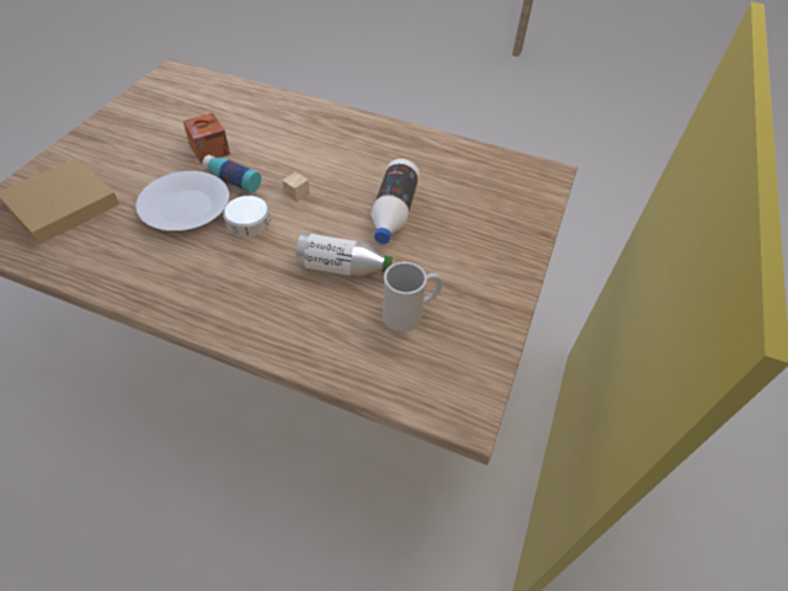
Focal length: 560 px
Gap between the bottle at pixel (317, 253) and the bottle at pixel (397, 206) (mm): 28
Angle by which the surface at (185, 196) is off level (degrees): 1
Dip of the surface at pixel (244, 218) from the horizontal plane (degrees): 3
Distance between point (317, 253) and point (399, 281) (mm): 155
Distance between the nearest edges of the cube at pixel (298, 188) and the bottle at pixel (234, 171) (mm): 54
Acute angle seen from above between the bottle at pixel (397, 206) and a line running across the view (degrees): 78
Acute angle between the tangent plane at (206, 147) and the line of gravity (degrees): 0
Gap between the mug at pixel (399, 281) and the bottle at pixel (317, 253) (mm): 44
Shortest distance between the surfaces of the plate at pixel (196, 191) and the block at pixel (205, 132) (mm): 53
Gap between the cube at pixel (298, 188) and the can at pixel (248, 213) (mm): 61
